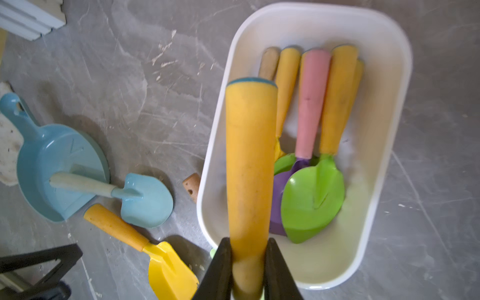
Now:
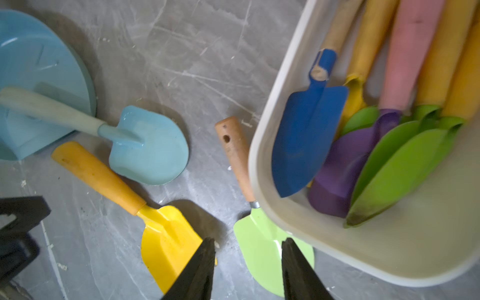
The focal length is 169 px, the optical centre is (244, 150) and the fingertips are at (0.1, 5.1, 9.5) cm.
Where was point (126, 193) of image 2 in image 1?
[133, 236]
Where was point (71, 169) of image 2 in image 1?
[96, 224]
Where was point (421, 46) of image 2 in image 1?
[313, 114]
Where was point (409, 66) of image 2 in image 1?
[308, 127]
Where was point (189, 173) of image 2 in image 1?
[176, 214]
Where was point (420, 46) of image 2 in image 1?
[312, 114]
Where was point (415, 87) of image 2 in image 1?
[317, 139]
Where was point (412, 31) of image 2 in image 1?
[305, 105]
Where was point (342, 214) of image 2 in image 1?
[284, 235]
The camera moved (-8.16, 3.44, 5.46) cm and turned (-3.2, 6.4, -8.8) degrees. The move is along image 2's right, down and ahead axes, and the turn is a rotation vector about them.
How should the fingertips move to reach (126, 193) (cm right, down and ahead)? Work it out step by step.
Match in image 1: (133, 236)
Lens distortion: small
With the camera's turn undone = (133, 236) rotated by (3.2, -6.4, 8.8) degrees = (95, 211)
Disparity in x = 95 - 126 = -31 px
Pixels from centre = 95 - 244 = -149 px
Depth = (focal length · move right - pixels from centre · move ahead) / disparity = (169 · (-8.16) - (-149) · 5.46) / (-31) = (-1379.04 - (-813.54)) / (-31) = -565.5 / (-31) = 18.2 cm
Right of the camera ≈ -12.8 cm
Down from the camera ≈ 4.3 cm
From the fingertips = (right, down, depth) - fingertips = (-12.8, 4.3, 18.2) - (0.1, 5.1, 9.5) = (-12.9, -0.8, 8.7) cm
Would the fingertips close on that exact spot? no
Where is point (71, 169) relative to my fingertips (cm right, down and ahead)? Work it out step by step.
Match in image 1: (96, 224)
Lens distortion: small, but non-square pixels can throw off triangulation
Depth ≈ 17.6 cm
Right of the camera ≈ -18.1 cm
Down from the camera ≈ 1.8 cm
From the fingertips = (right, down, depth) - fingertips = (-18.1, 1.8, 17.6) - (0.1, 5.1, 9.5) = (-18.2, -3.3, 8.1) cm
Would the fingertips close on that exact spot? no
